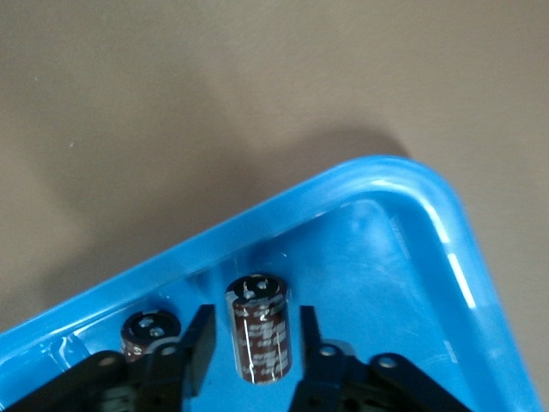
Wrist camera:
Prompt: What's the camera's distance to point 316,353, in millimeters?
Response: 117mm.

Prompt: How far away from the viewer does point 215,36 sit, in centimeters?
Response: 14.3cm.

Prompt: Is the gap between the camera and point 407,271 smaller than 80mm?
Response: Nope.

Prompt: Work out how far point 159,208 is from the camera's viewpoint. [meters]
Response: 0.169m.

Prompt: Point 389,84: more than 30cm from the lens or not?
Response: Nope.

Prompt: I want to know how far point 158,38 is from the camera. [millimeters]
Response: 144mm.

